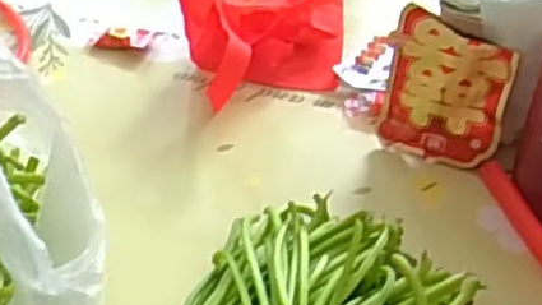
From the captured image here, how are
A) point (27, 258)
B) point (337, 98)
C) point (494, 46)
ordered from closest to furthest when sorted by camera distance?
point (27, 258), point (494, 46), point (337, 98)

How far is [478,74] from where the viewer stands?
56.9 cm

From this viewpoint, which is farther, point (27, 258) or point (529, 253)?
point (529, 253)

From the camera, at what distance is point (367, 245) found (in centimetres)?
48.9

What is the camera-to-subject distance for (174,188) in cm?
59.0

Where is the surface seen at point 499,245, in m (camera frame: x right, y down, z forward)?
(0.146, 0.059, 0.540)

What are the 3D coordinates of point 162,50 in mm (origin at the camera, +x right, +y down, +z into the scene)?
(-89, -84, 704)

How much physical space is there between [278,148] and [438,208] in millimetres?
123

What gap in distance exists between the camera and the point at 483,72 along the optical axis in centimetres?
56.8

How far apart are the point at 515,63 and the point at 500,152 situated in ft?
0.22

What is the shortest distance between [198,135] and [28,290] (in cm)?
28.6

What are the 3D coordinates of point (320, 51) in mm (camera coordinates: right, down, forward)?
(40, -81, 685)

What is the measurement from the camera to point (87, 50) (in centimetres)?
70.9

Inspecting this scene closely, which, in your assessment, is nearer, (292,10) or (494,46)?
(494,46)

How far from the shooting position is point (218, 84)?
0.61 meters

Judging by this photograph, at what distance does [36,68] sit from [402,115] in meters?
0.29

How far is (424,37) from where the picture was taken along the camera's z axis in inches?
23.02

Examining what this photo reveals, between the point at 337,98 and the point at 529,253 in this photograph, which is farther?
the point at 337,98

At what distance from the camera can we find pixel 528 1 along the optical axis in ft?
1.80

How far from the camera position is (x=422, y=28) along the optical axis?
1.919 ft

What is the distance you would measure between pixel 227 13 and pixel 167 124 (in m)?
0.10

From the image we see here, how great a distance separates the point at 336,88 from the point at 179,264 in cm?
20.6

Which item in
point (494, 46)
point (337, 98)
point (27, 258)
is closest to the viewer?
point (27, 258)
